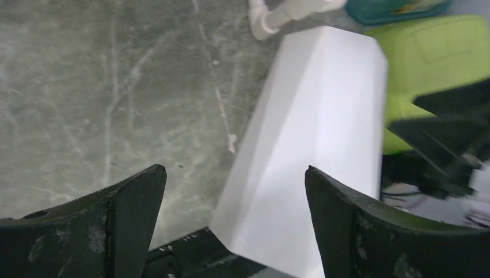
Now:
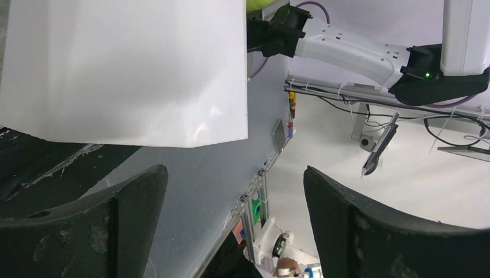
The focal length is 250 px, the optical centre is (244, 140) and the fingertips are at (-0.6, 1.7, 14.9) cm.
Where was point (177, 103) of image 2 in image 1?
[304, 244]
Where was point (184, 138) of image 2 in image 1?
[304, 272]
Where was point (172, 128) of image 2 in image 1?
[297, 262]
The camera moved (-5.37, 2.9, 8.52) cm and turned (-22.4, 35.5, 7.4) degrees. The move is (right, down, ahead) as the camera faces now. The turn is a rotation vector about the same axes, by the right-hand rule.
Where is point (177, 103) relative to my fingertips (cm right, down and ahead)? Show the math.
In image 1: (304, 244)
Lens distortion: small
With the camera's turn undone = (304, 244) rotated by (22.4, -35.5, -7.4) degrees = (149, 142)
Shift in y = 142 - 103 = 39 px
Pixels from centre = 142 - 140 = 2 px
Depth = (focal length * move down - pixels from centre * move ahead) / shift = (250 * 2.9 - 2 * 8.52) / 39 = (725 - 17.04) / 39 = 707.96 / 39 = 18.2 cm
Right of the camera = (x - centre x) * depth / focal length = (177 - 244) * 18.2 / 250 = -4.9 cm
Down from the camera = (y - centre y) * depth / focal length = (103 - 140) * 18.2 / 250 = -2.7 cm
Offset = (right, down, depth) - fingertips = (-4.9, -2.7, 18.2) - (-0.6, 1.7, 14.9) = (-4.3, -4.4, 3.3) cm
Between the fingers? no
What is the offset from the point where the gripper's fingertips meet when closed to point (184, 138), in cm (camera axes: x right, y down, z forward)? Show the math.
In image 1: (304, 272)
Lens distortion: small
With the camera's turn undone = (304, 272) rotated by (22.4, -35.5, -7.4) degrees = (153, 166)
Shift in x = 153 - 184 = -31 px
Pixels from centre = 153 - 244 = -91 px
Depth = (focal length * move right - pixels from centre * move ahead) / shift = (250 * (-5.37) - (-91) * 8.52) / (-31) = (-1342.5 - (-775.32)) / (-31) = -567.18 / (-31) = 18.3 cm
Right of the camera = (x - centre x) * depth / focal length = (184 - 244) * 18.3 / 250 = -4.4 cm
Down from the camera = (y - centre y) * depth / focal length = (138 - 140) * 18.3 / 250 = -0.1 cm
Offset = (right, down, depth) - fingertips = (-4.4, -0.1, 18.3) - (-0.6, 1.7, 14.9) = (-3.8, -1.8, 3.4) cm
Between the fingers? no
